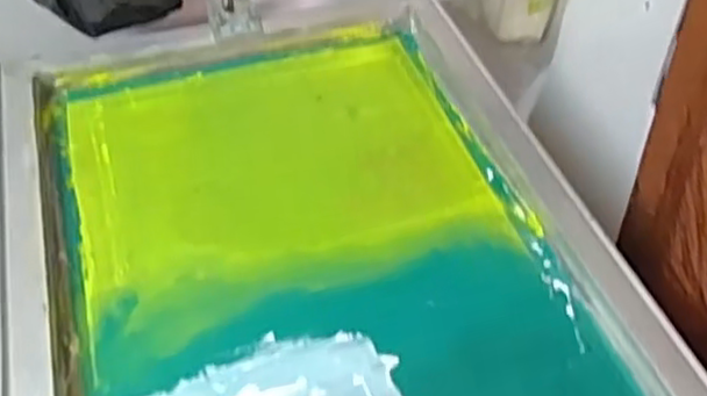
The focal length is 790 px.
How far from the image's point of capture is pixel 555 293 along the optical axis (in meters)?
0.655

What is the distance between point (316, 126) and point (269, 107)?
0.057 meters

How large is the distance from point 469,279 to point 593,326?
10.9 centimetres

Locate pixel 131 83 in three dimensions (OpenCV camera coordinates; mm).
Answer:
(-227, -122, 860)

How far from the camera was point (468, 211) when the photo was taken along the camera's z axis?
71.7 cm

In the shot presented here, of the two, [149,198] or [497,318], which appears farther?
[149,198]

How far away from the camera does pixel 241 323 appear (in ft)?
2.133

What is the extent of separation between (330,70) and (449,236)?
260 mm

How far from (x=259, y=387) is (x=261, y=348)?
32mm

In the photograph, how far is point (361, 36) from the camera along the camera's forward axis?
90.0 centimetres

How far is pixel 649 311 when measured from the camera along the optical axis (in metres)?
0.611

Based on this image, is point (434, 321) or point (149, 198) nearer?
point (434, 321)

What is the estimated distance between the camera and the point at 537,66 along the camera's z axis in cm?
119.0

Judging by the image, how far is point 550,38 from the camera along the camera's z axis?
1146mm

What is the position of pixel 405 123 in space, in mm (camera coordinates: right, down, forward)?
(54, -76, 807)

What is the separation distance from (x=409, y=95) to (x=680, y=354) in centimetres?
38.5

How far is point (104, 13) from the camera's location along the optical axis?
0.854 meters

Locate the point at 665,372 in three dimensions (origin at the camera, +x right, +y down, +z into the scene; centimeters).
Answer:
(23.1, 13.0, 57.8)

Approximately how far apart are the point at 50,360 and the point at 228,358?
0.119m

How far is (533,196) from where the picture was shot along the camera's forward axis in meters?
0.717
